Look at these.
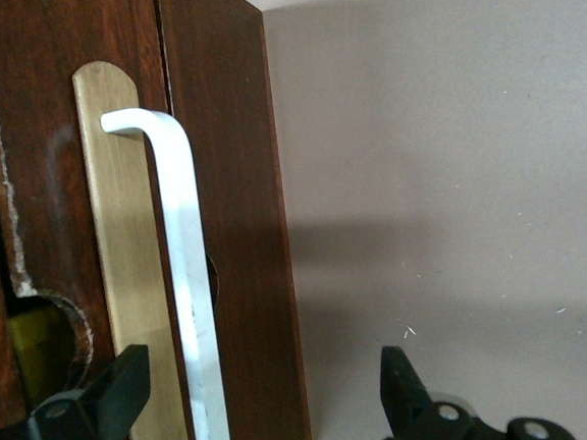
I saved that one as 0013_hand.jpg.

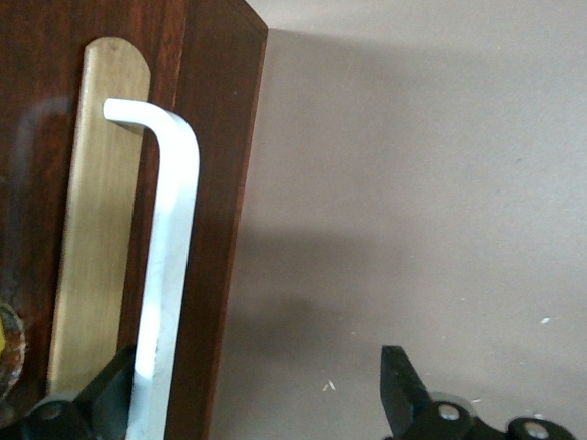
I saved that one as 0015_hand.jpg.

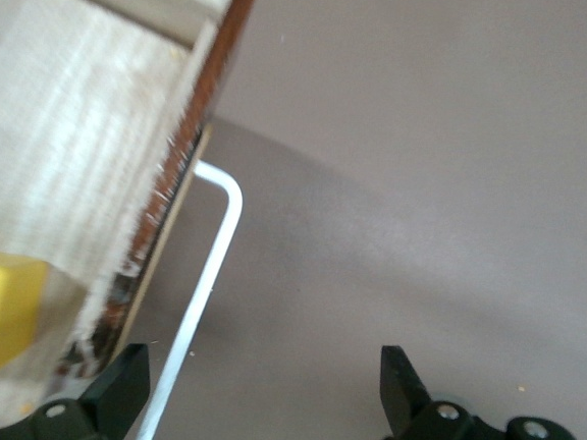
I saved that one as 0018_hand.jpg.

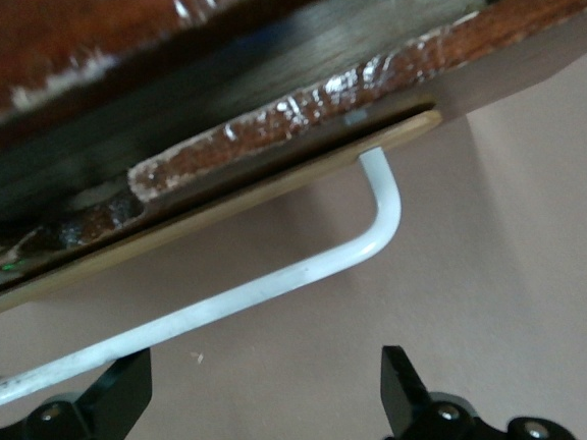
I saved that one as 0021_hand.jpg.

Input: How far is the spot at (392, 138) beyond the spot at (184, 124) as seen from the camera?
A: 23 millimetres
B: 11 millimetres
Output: A: 23 millimetres
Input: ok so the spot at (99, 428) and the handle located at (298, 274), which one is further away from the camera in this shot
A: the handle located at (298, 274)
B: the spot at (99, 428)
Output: A: the handle located at (298, 274)
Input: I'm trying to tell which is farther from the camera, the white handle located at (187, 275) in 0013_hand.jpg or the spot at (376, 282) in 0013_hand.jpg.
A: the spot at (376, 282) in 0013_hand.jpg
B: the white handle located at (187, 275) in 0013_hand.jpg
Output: A: the spot at (376, 282) in 0013_hand.jpg
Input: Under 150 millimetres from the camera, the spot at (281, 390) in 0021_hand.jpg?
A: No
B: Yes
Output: A: No
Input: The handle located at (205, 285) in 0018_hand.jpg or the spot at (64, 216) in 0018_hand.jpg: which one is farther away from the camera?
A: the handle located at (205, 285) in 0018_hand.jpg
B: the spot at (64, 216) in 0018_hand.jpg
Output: A: the handle located at (205, 285) in 0018_hand.jpg
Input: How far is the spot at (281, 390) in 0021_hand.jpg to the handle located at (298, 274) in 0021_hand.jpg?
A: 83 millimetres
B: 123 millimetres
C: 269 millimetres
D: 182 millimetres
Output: D: 182 millimetres
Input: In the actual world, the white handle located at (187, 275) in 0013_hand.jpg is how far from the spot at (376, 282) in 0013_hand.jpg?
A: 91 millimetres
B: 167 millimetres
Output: B: 167 millimetres
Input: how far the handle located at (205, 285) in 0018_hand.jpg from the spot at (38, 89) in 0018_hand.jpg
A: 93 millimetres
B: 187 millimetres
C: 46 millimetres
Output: B: 187 millimetres
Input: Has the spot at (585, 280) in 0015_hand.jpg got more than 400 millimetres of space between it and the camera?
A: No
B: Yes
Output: A: No
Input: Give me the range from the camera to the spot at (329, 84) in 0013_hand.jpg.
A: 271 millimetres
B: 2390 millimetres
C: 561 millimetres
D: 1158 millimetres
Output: A: 271 millimetres
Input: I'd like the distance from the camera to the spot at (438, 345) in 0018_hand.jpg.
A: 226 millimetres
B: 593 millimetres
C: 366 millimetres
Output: C: 366 millimetres
